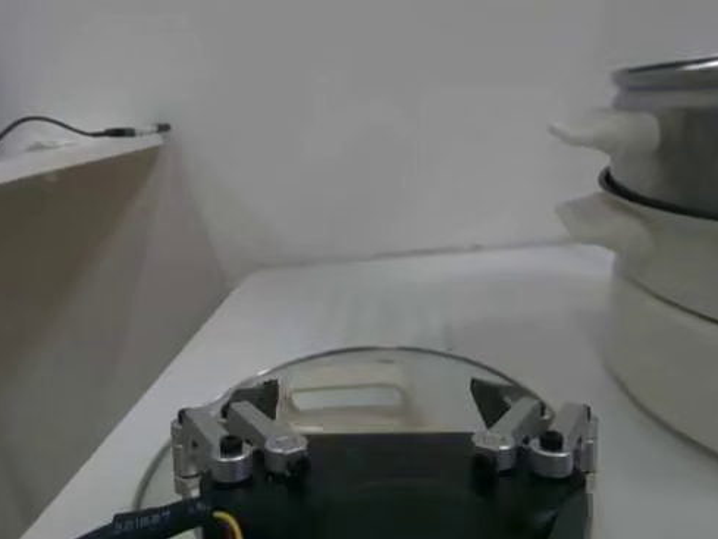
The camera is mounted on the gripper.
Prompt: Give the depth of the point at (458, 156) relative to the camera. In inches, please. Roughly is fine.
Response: 25 in.

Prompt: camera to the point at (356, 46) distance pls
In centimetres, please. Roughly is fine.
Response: 61 cm.

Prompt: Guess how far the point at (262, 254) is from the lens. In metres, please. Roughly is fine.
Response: 0.71 m.

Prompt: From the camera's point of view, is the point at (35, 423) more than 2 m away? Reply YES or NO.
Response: NO.

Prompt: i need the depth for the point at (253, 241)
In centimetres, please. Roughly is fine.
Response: 70 cm.

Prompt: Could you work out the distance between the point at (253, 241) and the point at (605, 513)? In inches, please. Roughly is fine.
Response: 22 in.

